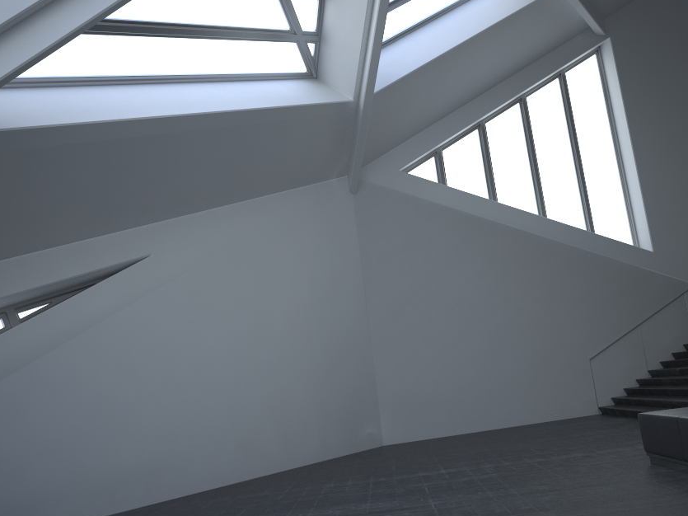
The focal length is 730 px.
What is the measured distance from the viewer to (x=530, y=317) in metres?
17.0

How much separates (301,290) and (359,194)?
3344 mm

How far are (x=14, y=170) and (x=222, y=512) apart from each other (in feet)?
15.8

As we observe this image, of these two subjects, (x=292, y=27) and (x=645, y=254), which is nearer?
(x=292, y=27)

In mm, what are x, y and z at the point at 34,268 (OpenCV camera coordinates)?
(-4148, 136, 9925)

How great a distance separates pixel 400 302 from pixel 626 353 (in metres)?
5.74

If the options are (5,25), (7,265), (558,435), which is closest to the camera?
(5,25)

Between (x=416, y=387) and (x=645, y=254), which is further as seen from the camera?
(x=645, y=254)

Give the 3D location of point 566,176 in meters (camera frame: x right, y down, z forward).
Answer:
(5.75, -2.10, 18.68)

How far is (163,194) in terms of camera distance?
456 inches

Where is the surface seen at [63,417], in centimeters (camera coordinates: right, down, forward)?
(-361, 205, 958)

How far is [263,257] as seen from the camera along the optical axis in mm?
13528

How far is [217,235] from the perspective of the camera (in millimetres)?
12712

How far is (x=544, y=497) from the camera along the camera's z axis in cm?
700

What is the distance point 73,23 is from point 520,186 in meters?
12.7

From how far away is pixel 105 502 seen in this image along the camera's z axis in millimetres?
9832

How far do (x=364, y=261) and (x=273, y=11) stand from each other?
19.2 feet

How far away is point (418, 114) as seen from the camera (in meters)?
16.8

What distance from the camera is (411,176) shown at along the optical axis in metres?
17.0

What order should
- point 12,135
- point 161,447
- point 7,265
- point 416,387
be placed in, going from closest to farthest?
point 12,135
point 7,265
point 161,447
point 416,387

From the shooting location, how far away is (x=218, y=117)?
11584mm

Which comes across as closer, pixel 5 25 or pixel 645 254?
pixel 5 25

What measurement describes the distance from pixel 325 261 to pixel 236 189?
2841mm
